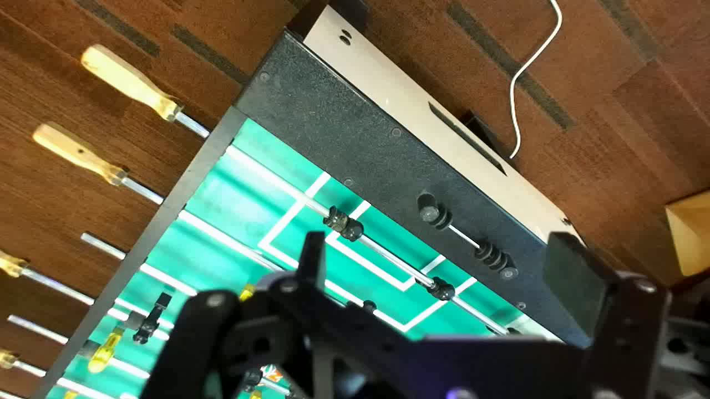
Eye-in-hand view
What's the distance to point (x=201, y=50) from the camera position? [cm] ~147.4 centimetres
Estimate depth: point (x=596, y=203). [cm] ~178.8 centimetres
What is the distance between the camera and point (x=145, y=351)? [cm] ~93.4 centimetres
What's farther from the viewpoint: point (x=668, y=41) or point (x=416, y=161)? point (x=668, y=41)
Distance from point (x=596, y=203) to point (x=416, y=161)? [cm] ~156.5 centimetres
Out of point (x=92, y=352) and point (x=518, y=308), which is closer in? point (x=518, y=308)
